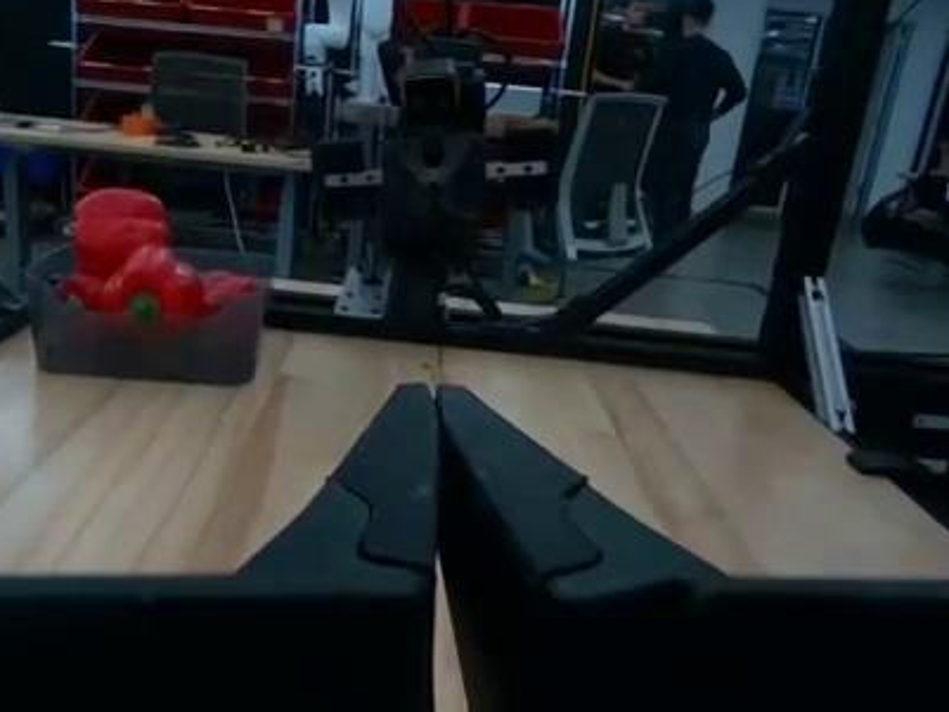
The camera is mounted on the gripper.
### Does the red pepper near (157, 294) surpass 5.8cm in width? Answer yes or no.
Yes

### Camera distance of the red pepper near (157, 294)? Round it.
The camera is 60cm from the red pepper near (157, 294).

